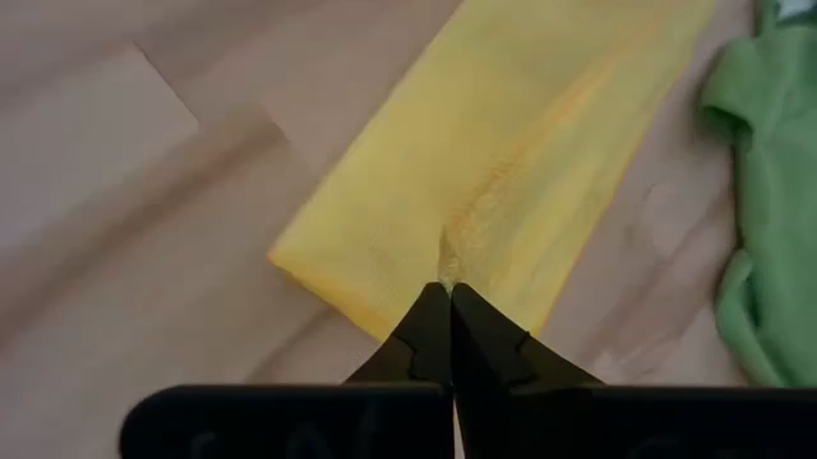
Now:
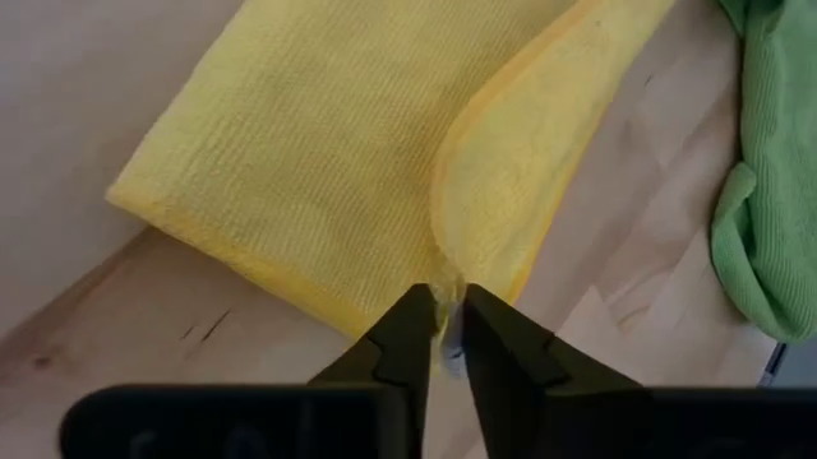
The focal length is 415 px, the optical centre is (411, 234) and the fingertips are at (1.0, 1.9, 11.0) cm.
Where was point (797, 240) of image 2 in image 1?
[798, 314]
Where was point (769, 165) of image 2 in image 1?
[766, 252]
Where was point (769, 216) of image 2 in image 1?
[769, 293]
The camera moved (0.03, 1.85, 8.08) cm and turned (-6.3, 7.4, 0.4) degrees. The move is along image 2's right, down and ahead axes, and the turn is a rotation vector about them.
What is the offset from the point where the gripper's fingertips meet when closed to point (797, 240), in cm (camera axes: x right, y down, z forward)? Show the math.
Same point in image 1: (798, 314)
Lens distortion: small
With the camera's turn undone = (798, 314) rotated by (6.3, -7.4, -0.4) degrees = (704, 260)
Shift in x = 704 - 797 = -93 px
Pixels from centre = 704 - 411 = 293 px
Depth = (focal length × move right - pixels from centre × move ahead) / shift = (415 × 0.03 - 293 × 8.08) / (-93) = (12.45 - 2367.44) / (-93) = -2354.99 / (-93) = 25.3 cm
Right of the camera ≈ 23.9 cm
Down from the camera ≈ 0.4 cm
From the fingertips = (right, down, depth) - fingertips = (23.9, 0.4, 25.3) - (1.0, 1.9, 11.0) = (22.9, -1.5, 14.3) cm
Between the fingers? no
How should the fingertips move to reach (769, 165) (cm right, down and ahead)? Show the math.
Same point in image 1: (766, 252)
Lens distortion: small
With the camera's turn undone = (766, 252) rotated by (6.3, -7.4, -0.4) degrees = (682, 205)
Shift in x = 682 - 769 = -87 px
Pixels from centre = 682 - 411 = 271 px
Depth = (focal length × move right - pixels from centre × move ahead) / shift = (415 × 0.03 - 271 × 8.08) / (-87) = (12.45 - 2189.68) / (-87) = -2177.23 / (-87) = 25.0 cm
Right of the camera ≈ 21.9 cm
Down from the camera ≈ -4.2 cm
From the fingertips = (right, down, depth) - fingertips = (21.9, -4.2, 25.0) - (1.0, 1.9, 11.0) = (20.9, -6.1, 14.0) cm
Between the fingers? no
